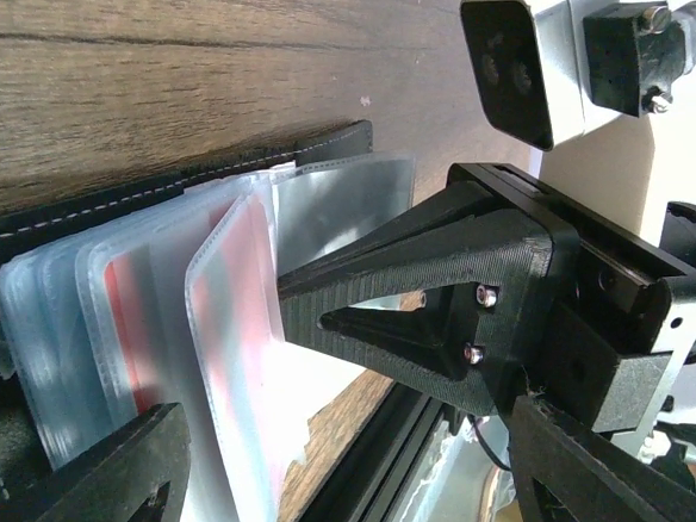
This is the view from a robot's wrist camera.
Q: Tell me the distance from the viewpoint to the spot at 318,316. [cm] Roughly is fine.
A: 13 cm
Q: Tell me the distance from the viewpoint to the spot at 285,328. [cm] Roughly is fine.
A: 13 cm
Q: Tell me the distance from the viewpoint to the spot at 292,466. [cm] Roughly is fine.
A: 18 cm
